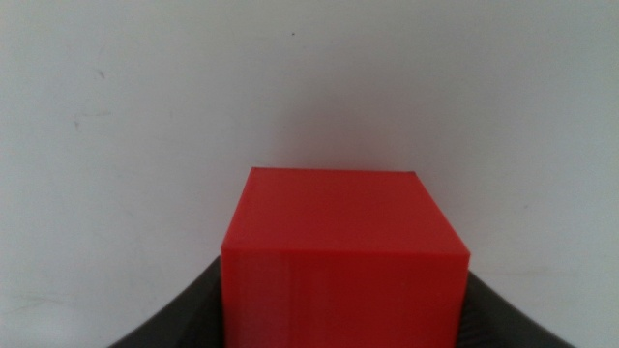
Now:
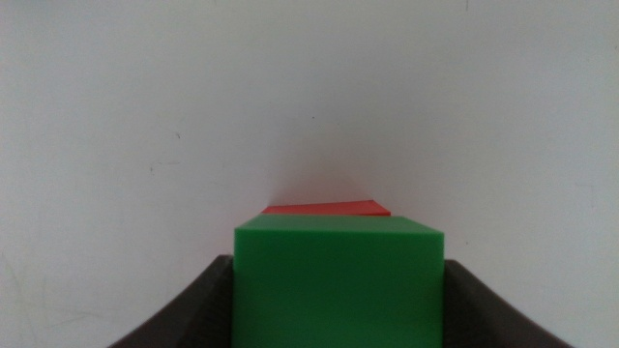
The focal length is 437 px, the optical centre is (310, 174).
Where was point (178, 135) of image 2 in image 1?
[102, 74]
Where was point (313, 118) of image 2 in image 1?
[295, 34]
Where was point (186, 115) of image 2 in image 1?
[106, 43]
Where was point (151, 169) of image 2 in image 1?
[76, 125]
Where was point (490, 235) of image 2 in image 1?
[564, 194]
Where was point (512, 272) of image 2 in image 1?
[589, 242]
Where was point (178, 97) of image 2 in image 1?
[90, 15]
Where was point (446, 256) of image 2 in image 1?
[495, 224]
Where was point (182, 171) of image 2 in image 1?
[117, 125]
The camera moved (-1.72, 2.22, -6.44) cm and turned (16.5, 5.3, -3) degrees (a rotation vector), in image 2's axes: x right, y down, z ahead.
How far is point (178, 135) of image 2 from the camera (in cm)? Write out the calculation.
In image 1: (102, 74)
Lens distortion: small
Corrected for the turn = (102, 74) rotated by (-16.5, -5.3, 3) degrees = (59, 188)
Shift in x = 59 - 178 = -119 px
Pixels from centre = 59 - 310 = -251 px
Depth = (focal length * move right - pixels from centre * move ahead) / shift = (437 * (-1.72) - (-251) * (-6.44)) / (-119) = (-751.64 - 1616.44) / (-119) = -2368.08 / (-119) = 19.9 cm
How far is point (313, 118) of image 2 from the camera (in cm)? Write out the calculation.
In image 1: (295, 34)
Lens distortion: small
Corrected for the turn = (295, 34) rotated by (-16.5, -5.3, 3) degrees = (260, 162)
Shift in x = 260 - 313 = -53 px
Pixels from centre = 260 - 310 = -50 px
Depth = (focal length * move right - pixels from centre * move ahead) / shift = (437 * (-1.72) - (-50) * (-6.44)) / (-53) = (-751.64 - 322) / (-53) = -1073.64 / (-53) = 20.3 cm
